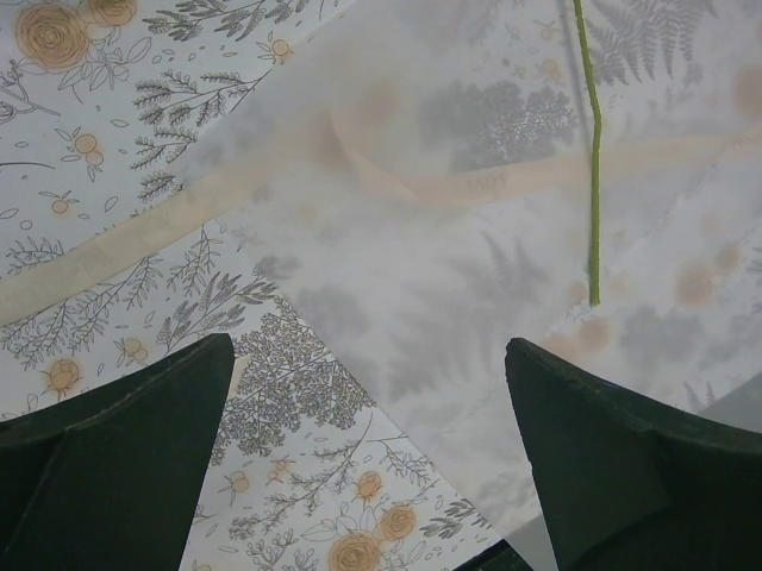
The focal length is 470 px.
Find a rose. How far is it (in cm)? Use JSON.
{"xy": [355, 552], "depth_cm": 34.8}
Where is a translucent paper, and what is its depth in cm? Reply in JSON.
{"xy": [408, 159], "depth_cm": 33.4}
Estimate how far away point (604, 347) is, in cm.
38.1
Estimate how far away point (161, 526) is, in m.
0.101
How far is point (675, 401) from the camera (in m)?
0.402
